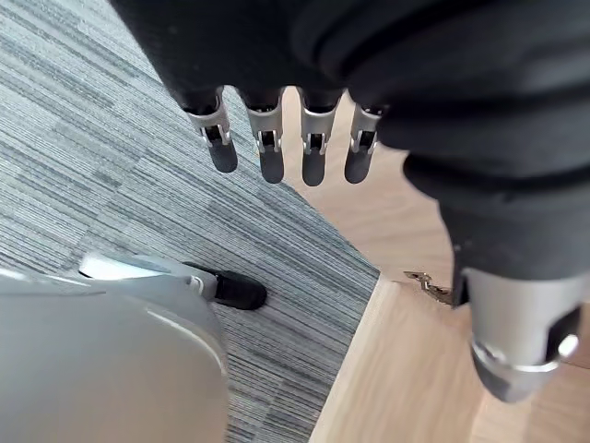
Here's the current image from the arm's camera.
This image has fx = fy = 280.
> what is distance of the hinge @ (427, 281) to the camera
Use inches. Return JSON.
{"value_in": 21.2}
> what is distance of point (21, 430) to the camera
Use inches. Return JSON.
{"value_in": 2.9}
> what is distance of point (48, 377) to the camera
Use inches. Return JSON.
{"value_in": 3.4}
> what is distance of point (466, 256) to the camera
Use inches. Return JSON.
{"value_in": 2.1}
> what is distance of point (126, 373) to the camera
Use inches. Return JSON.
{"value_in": 4.3}
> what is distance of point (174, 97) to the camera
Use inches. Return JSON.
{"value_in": 3.8}
